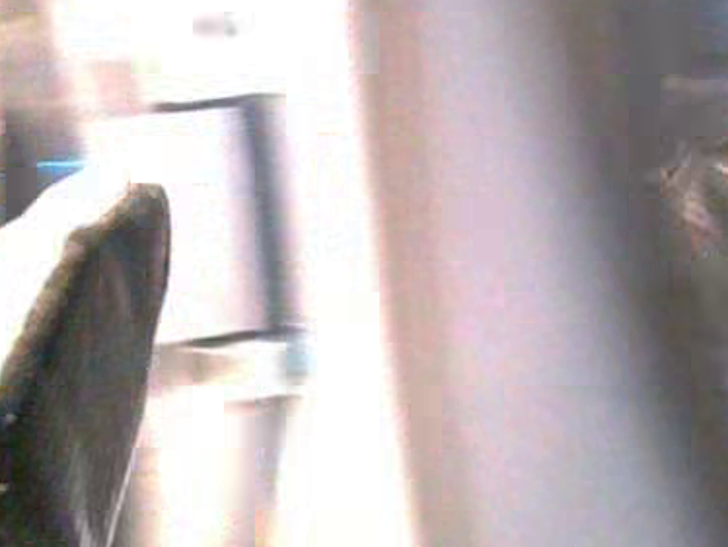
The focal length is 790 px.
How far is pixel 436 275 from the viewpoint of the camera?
22.0 centimetres

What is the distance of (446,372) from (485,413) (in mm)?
16

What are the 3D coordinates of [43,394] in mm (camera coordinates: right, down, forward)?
(-25, 9, 63)

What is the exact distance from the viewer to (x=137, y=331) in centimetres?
8.5

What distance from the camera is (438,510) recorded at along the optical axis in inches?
8.54

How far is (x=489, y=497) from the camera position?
21.9 cm

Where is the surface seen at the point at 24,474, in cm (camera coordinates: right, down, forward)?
(-2.6, 1.5, 6.1)

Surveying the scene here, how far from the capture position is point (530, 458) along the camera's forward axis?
0.729 feet

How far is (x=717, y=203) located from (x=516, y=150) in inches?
5.13

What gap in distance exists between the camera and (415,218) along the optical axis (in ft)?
0.715

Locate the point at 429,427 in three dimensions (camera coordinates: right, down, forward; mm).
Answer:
(18, 42, 220)

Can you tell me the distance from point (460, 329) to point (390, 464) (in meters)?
0.041

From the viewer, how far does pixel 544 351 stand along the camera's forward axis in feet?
0.740

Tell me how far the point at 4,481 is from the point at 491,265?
0.174 m

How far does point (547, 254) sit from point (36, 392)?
0.594 feet

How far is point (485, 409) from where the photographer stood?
8.75 inches

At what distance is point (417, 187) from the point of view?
21.7cm
